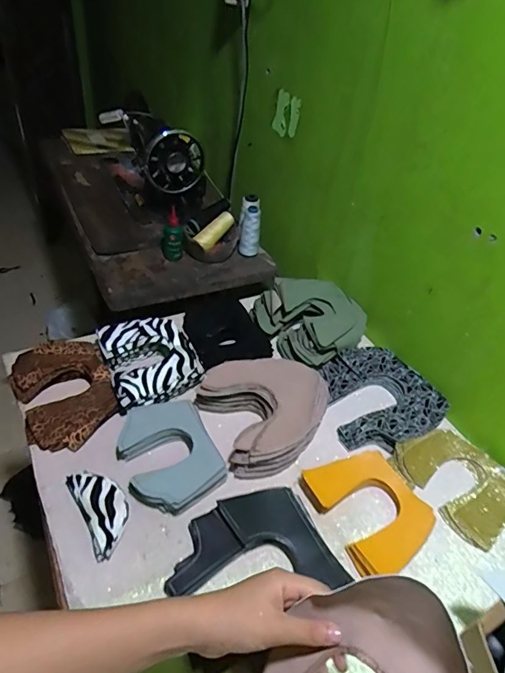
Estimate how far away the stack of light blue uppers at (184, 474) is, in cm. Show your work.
Opposite edges: (138, 407), (192, 505)
True size ~ 15.3 cm
Size in pixels = sqrt((192 - 138)**2 + (505 - 407)**2) = 112 px
Focal length ~ 450 px
Depth = focal length * true size / size in pixels = 450 * 15.3 / 112 = 61.5 cm
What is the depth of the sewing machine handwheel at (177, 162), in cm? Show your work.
Opposite edges: (174, 129), (174, 195)
True size ~ 14.5 cm
Size in pixels = 195 - 129 = 66 px
Depth = focal length * true size / size in pixels = 450 * 14.5 / 66 = 98.9 cm
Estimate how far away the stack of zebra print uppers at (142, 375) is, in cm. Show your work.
Opposite edges: (110, 380), (195, 350)
True size ~ 14.7 cm
Size in pixels = sqrt((195 - 110)**2 + (380 - 350)**2) = 90 px
Depth = focal length * true size / size in pixels = 450 * 14.7 / 90 = 73.5 cm
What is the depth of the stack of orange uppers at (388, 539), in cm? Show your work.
Opposite edges: (332, 461), (403, 568)
True size ~ 17.0 cm
Size in pixels = sqrt((403 - 332)**2 + (568 - 461)**2) = 128 px
Depth = focal length * true size / size in pixels = 450 * 17.0 / 128 = 59.8 cm
